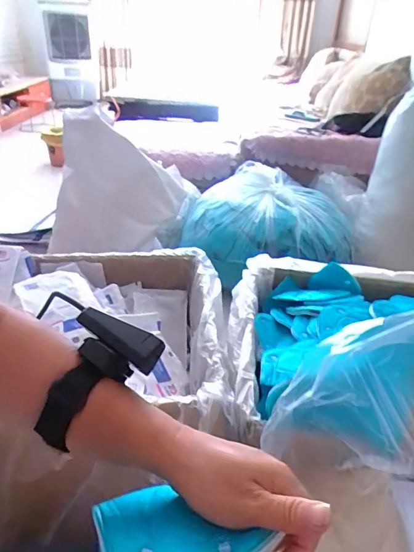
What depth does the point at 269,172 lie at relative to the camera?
5.931ft

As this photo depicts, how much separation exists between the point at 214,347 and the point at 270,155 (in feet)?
5.405

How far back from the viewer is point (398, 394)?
0.457 m

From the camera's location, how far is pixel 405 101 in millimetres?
1928

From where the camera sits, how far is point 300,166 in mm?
2004

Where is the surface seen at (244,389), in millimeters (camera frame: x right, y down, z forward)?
(52, 159, 579)

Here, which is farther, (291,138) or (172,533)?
(291,138)

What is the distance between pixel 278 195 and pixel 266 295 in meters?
0.966

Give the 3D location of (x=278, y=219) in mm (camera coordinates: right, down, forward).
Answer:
(275, -218, 1598)

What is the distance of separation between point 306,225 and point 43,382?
4.834 ft

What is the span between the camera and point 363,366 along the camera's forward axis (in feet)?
1.466

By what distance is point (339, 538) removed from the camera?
445 millimetres

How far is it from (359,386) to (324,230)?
1.295 meters

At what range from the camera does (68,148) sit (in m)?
1.373

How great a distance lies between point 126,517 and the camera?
0.294 m

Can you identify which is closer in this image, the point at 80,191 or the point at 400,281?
the point at 400,281

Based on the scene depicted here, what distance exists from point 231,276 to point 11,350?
1.384 m

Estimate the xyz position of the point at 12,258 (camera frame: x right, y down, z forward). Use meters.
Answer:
(-0.406, -0.037, 0.863)

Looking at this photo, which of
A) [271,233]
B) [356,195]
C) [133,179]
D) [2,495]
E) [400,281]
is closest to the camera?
[2,495]

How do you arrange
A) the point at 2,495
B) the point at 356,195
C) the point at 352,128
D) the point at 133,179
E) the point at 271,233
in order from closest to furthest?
the point at 2,495
the point at 133,179
the point at 271,233
the point at 356,195
the point at 352,128

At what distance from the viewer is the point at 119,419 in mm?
304

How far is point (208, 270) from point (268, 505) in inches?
25.15

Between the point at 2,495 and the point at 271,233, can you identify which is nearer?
the point at 2,495
